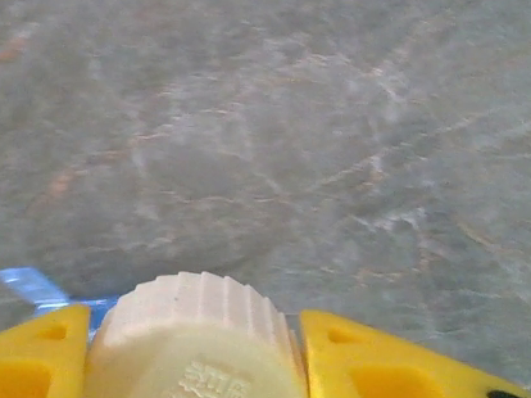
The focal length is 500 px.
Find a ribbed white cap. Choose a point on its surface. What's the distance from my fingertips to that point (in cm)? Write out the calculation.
Where the fingertips would meet: pixel (206, 334), depth ≈ 9.3 cm
Ribbed white cap: pixel (193, 337), depth ≈ 7.6 cm
Forward = object depth - fingertip depth = 7.6 - 9.3 = -1.7 cm
Right of the fingertips ≈ -0.2 cm
Down from the fingertips ≈ -0.6 cm
Total distance = √(forward² + right² + down²) = √((-1.7)² + (-0.2)² + (-0.6)²) = 1.8 cm
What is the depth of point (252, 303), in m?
0.083
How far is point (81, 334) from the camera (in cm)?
7.9
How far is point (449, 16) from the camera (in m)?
0.240
